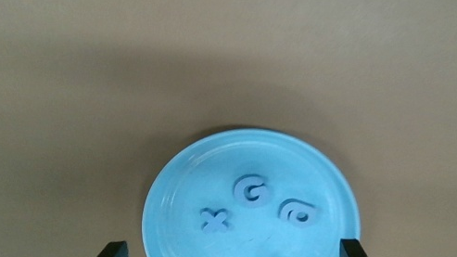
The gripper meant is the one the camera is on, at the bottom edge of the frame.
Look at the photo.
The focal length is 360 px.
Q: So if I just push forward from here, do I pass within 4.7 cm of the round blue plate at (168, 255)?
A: Nope.
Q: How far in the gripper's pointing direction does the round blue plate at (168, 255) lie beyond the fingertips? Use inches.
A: 6.6 in.
